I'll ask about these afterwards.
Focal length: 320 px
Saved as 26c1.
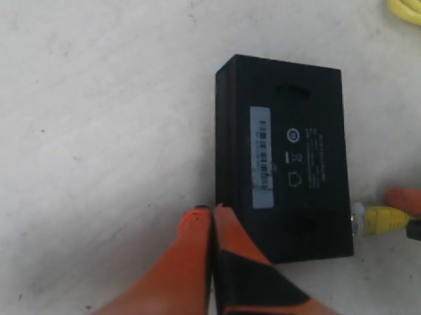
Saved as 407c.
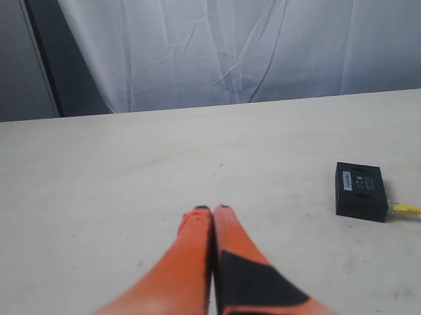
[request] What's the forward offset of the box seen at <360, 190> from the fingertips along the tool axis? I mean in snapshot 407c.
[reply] 25 centimetres.
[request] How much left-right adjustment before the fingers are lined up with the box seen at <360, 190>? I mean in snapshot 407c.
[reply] 18 centimetres right.
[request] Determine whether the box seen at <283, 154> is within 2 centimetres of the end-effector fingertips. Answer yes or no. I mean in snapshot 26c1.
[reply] No.
